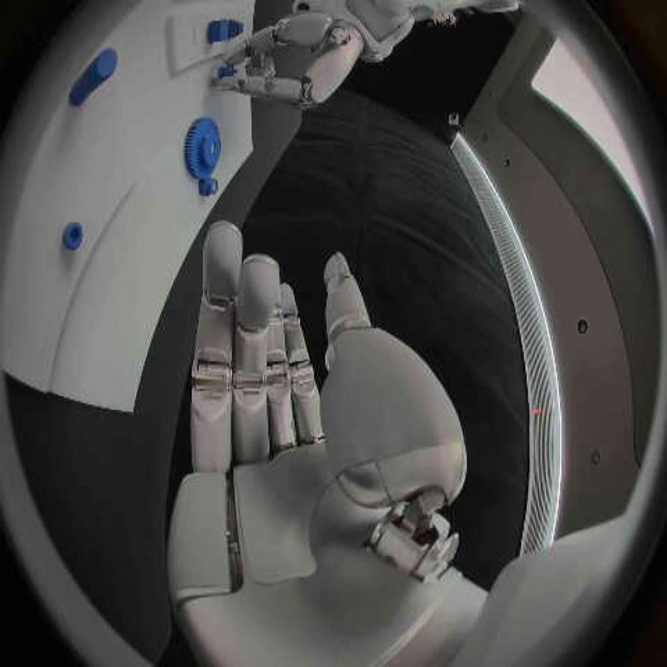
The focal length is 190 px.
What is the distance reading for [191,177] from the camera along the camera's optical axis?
0.151m

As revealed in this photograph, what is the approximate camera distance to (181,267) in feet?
0.620

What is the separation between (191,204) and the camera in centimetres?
16.9

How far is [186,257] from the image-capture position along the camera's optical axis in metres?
0.193

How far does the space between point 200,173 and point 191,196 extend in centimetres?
2.6

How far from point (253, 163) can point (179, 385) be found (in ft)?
1.191

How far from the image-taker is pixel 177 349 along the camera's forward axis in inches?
8.48

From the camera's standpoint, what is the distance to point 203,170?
0.156 m

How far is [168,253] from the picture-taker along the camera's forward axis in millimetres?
155

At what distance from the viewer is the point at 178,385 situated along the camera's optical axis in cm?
22.7

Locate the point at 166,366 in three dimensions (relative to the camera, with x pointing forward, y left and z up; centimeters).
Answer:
(19.3, 21.8, -3.6)

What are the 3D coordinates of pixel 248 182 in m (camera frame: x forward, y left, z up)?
(0.315, 0.165, 0.247)

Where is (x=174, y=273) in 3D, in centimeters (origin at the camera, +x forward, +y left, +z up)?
(17.3, 18.4, 5.7)

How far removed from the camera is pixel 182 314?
0.706ft
